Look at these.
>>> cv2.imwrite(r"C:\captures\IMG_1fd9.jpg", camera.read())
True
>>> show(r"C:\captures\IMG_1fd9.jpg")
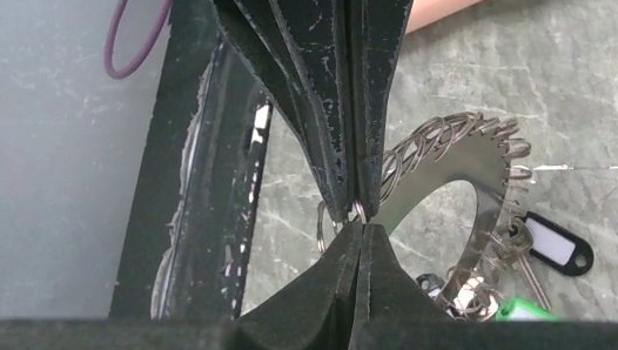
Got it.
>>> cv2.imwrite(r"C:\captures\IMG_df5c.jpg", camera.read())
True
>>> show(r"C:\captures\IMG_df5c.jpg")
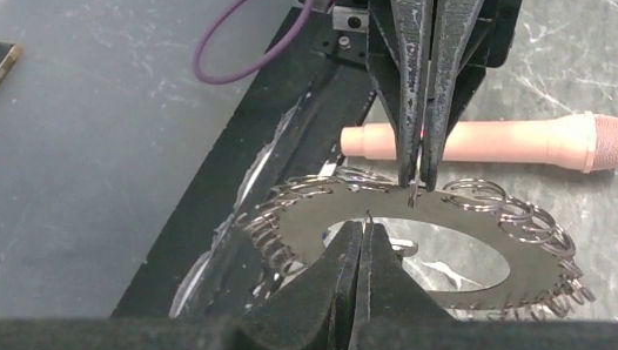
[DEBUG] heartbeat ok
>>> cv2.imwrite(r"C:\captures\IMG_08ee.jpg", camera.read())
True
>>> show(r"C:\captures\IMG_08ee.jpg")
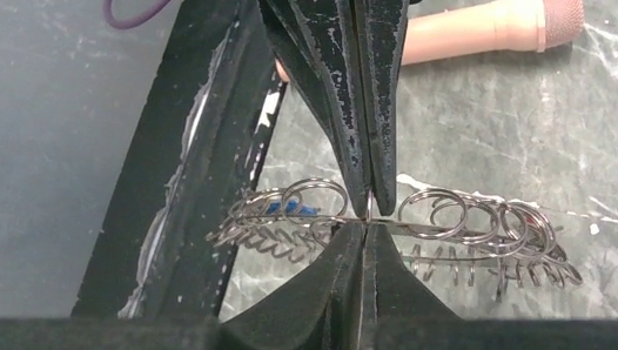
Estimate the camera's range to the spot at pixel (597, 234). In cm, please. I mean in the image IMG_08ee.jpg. 33.0cm
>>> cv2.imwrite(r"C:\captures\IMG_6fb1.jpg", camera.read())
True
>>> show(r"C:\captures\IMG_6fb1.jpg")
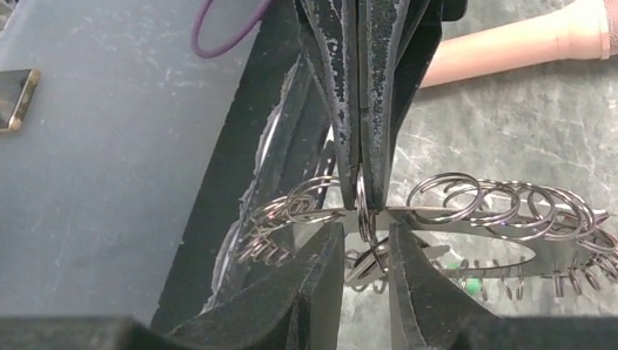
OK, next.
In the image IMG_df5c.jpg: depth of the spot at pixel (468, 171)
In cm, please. 42.5cm
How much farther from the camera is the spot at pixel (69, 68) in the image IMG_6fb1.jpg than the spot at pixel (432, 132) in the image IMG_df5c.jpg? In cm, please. 45.9cm
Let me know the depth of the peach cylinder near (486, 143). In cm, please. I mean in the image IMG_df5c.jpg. 39.9cm
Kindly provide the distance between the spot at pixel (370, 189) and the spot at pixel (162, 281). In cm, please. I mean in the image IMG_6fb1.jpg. 36.0cm
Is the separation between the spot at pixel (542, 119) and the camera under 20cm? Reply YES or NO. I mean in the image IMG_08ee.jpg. NO
